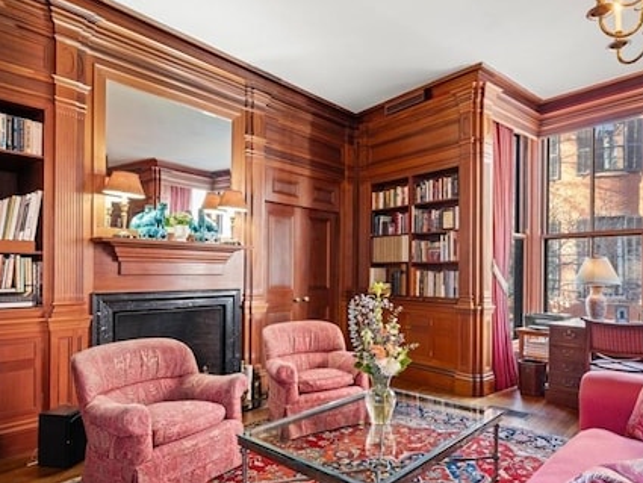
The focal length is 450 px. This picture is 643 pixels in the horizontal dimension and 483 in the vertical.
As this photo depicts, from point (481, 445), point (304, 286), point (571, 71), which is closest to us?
point (481, 445)

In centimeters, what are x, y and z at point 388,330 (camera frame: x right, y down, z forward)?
(36, 48, 233)

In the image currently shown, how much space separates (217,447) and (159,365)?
0.66 m

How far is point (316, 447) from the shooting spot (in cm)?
208

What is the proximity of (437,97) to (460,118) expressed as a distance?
37 centimetres

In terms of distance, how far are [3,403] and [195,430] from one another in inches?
59.9

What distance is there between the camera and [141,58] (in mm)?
3911

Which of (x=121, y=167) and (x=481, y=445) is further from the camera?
(x=121, y=167)

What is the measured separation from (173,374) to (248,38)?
108 inches

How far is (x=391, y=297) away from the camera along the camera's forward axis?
5191mm

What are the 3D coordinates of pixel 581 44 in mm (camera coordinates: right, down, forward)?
(2198, -1652, 3666)

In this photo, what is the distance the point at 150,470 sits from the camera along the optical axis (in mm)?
2290

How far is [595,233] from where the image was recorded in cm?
467

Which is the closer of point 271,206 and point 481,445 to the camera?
point 481,445

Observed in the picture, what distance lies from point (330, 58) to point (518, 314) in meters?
3.49

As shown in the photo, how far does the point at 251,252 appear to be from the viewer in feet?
14.8

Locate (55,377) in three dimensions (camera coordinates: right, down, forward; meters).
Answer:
(-1.83, 0.96, 3.31)

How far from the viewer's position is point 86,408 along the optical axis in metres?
2.44

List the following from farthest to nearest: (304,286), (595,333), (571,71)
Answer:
1. (304,286)
2. (571,71)
3. (595,333)

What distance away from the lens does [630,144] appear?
177 inches

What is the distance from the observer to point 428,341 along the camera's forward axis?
184 inches

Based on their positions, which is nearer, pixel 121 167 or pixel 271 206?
pixel 121 167

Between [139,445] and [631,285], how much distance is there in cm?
469
